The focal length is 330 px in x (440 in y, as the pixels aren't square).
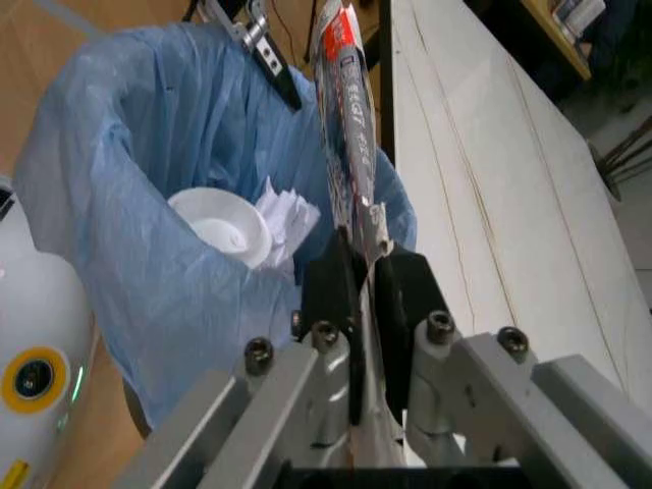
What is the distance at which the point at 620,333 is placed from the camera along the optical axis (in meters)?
0.62

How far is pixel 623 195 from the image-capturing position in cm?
223.6

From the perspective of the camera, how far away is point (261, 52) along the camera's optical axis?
322 millimetres

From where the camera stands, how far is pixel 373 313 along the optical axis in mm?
110

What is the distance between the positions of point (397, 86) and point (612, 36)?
2.34 m

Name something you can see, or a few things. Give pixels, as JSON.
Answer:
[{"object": "open bag", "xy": [153, 153]}]

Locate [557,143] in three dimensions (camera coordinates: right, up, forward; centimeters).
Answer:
(60.1, 18.8, 84.4)

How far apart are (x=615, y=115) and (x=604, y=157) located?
0.42m

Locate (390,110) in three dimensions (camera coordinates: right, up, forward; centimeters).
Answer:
(9.7, 14.1, 47.6)

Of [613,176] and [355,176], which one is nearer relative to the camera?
[355,176]

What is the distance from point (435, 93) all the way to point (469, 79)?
6.31 inches

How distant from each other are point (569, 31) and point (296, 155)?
73.06 inches

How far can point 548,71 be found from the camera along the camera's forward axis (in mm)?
1734

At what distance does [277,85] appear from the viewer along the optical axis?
1.115ft

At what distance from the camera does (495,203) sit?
20.77 inches

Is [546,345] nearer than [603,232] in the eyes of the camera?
Yes

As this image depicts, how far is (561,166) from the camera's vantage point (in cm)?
79.4

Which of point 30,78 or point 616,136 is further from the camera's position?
point 616,136
